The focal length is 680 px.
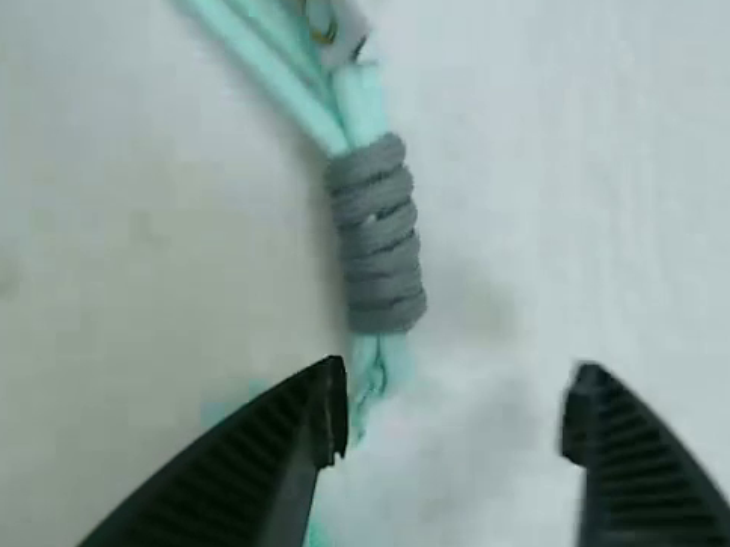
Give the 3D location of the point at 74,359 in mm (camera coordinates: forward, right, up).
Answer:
(153, -64, -19)

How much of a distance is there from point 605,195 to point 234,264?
79mm

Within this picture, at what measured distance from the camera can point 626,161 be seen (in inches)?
5.37

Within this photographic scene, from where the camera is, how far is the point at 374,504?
0.158 m

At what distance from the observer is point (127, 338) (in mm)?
151

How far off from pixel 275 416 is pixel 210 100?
6.6 cm

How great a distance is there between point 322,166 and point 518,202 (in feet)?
0.135

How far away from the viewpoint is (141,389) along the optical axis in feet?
0.506

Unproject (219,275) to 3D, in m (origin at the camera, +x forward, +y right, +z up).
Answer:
(0.147, -0.031, 0.000)

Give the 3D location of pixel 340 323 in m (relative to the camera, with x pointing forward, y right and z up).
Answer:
(0.148, -0.005, -0.011)

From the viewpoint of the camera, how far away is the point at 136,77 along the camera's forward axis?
0.138 metres

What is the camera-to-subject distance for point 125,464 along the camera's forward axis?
15.9 centimetres

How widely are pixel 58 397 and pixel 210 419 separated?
0.034 meters

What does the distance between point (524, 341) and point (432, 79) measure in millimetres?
59

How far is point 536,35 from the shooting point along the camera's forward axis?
13.2 centimetres

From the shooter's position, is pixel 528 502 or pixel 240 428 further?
pixel 528 502

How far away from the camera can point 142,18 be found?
13.6 cm

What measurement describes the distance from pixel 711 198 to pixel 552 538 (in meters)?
0.085

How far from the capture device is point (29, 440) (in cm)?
15.8
